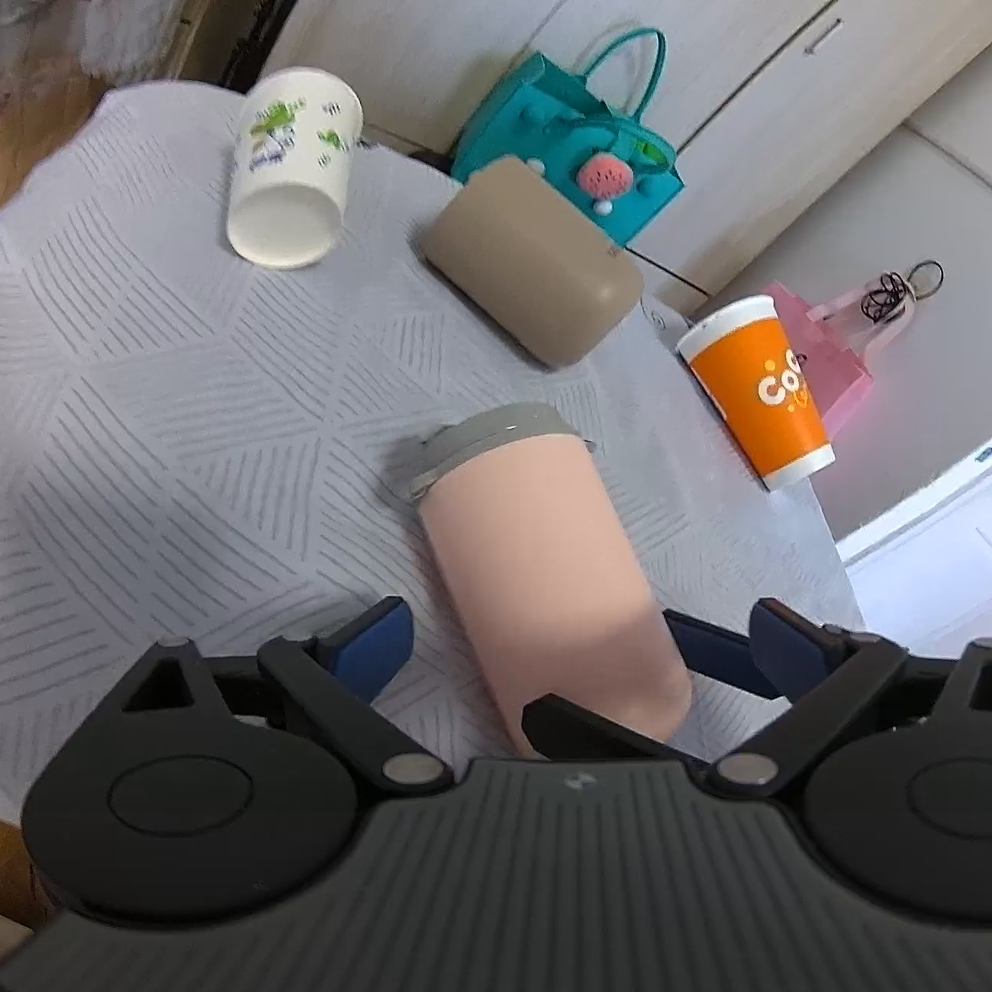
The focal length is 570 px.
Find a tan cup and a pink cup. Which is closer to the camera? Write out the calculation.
Tan cup: pixel (536, 260), depth: about 26.3 cm
Pink cup: pixel (539, 565), depth: about 16.1 cm
Depths: 16.1 < 26.3
Closer to the camera: pink cup
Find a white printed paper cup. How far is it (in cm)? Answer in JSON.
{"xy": [291, 172], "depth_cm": 18.2}
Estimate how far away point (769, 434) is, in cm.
39.4
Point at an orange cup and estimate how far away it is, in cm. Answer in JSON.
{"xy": [761, 390], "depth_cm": 39.1}
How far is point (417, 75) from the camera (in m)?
0.676
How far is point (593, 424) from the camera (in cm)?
30.9
